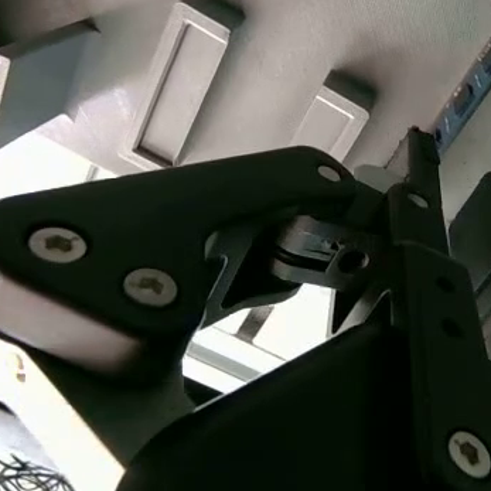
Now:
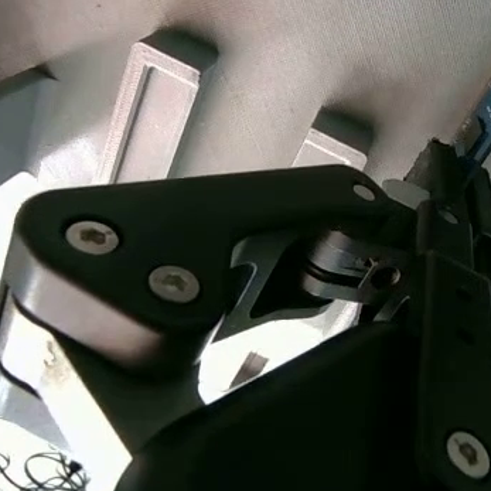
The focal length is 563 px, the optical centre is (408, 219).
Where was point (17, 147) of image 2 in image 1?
[60, 91]
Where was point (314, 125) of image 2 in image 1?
[325, 83]
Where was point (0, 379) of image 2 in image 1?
on the gripper
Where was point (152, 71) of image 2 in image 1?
[188, 27]
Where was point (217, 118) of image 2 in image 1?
[239, 74]
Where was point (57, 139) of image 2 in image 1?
[97, 87]
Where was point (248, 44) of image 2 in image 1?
[271, 10]
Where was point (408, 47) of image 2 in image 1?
[409, 20]
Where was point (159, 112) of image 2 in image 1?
[191, 65]
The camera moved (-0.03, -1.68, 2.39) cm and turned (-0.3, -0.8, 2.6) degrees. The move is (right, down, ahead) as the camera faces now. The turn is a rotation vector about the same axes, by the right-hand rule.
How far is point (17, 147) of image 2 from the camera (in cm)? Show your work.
Same point in image 1: (60, 91)
Lens distortion: too large to triangulate
Depth ≈ 15.8 cm
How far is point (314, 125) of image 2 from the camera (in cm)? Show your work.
Same point in image 1: (325, 83)
Lens distortion: small
Without the rotation = (325, 83) rotated by (0.3, 0.8, -2.6) degrees = (327, 84)
Disparity in y = 84 - 125 = -41 px
Pixels from centre = 84 - 219 = -135 px
Depth = (focal length · move down - pixels from centre · move ahead) / disparity = (563 · (-1.68) - (-135) · 2.39) / (-41) = (-945.84 - (-322.65)) / (-41) = -623.19 / (-41) = 15.2 cm
